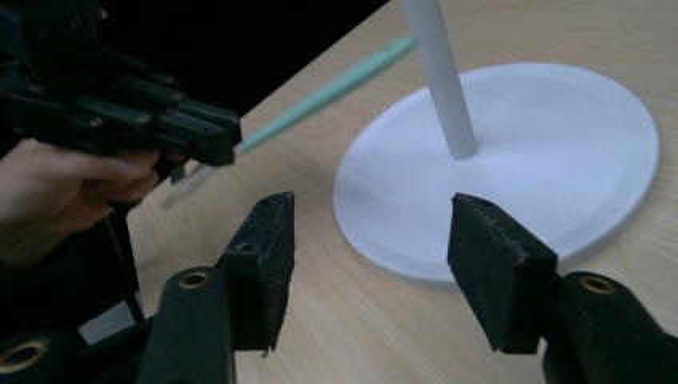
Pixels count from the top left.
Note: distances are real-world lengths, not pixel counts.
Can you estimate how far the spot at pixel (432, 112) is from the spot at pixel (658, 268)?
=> About 18 centimeters.
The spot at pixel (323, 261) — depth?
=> About 25 centimeters.
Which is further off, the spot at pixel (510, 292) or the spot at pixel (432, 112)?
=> The spot at pixel (432, 112).
